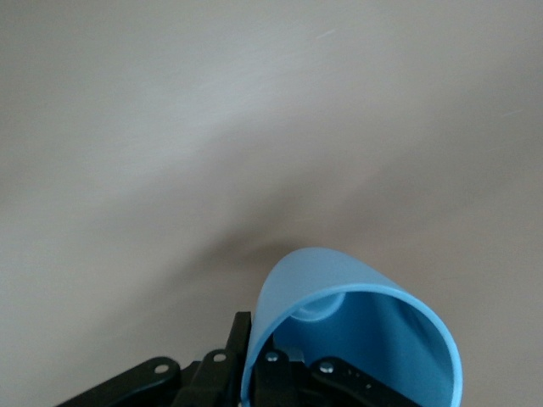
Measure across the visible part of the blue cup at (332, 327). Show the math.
Actual size ≈ 7.4 cm
Endpoints: (252, 327), (445, 327)
Size in pixels = 445 - 252 = 193 px
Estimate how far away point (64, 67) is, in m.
0.242
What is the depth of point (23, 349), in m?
0.285
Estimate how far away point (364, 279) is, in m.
0.134
